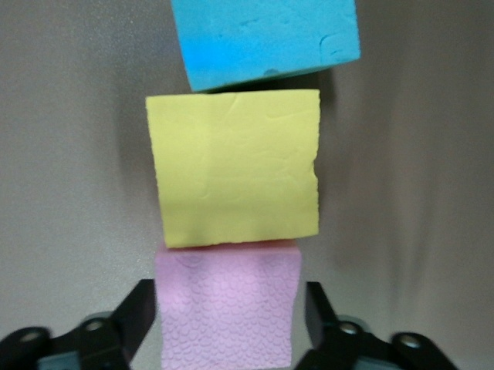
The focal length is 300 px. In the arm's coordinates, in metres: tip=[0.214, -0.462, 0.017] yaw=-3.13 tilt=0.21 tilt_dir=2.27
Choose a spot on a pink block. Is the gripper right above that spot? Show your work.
Pink block: pixel (225, 309)
Where the gripper would land: (230, 301)
Offset right in the image ≈ -0.004 m
Offset up in the image ≈ 0.020 m (as if seen from straight overhead; perspective puts the point's pixel below the landing spot)
Image right, in the arm's axes = (cos(yaw), sin(yaw)) = (cos(-3.13), sin(-3.13)) = (-1.000, -0.012)
Image up, in the arm's axes = (-sin(yaw), cos(yaw)) = (0.012, -1.000)
Move = offset right × image right + offset up × image up = -0.004 × (-1.000, -0.012) + 0.020 × (0.012, -1.000) = (0.004, -0.020) m
New position = tip + move = (0.214, -0.462) + (0.004, -0.020) = (0.218, -0.482) m
Length of the move = √(0.004² + (-0.020)²) = 0.02040 m
Lined up (within 0.02 m)? 0.02040 ≥ 0.02, so no
